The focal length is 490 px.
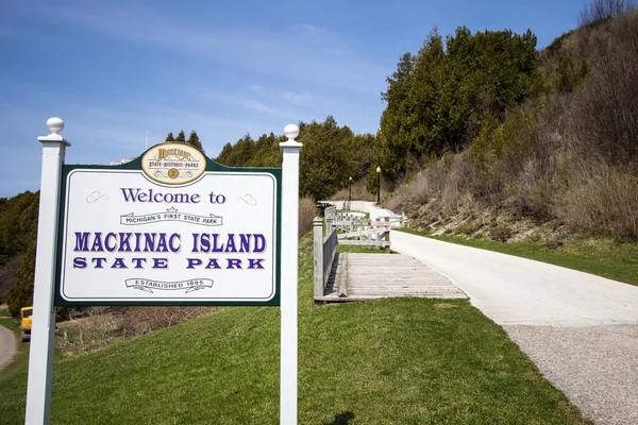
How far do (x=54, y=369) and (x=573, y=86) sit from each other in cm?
2896

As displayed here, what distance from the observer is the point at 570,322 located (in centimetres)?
780

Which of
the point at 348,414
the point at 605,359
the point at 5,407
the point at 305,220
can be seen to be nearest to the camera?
the point at 348,414

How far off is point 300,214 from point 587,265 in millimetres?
18931

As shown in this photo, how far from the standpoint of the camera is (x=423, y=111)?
43656 mm

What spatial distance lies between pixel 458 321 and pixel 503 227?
16.9m

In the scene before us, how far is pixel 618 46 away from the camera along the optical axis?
24.6m

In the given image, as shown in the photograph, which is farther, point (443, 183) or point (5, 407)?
point (443, 183)

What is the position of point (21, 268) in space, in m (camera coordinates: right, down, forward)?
(-24.75, 4.65, 40.97)

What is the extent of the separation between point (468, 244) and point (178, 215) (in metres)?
20.2

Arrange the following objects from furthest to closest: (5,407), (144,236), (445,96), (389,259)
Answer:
(445,96)
(389,259)
(5,407)
(144,236)

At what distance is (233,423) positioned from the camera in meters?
5.05

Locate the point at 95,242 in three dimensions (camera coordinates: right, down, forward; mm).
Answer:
(-1651, 223, 3629)

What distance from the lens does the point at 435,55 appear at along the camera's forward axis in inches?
1893

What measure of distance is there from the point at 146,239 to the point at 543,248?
729 inches

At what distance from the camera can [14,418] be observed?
317 inches

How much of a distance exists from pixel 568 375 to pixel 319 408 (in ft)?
9.15

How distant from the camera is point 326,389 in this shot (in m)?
5.55

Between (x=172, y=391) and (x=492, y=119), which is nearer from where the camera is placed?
(x=172, y=391)

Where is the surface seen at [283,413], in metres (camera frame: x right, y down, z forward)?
(-0.26, 1.50, 3.66)

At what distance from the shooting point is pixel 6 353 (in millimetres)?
25484

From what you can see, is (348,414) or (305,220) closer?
(348,414)

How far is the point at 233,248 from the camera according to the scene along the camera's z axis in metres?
3.64
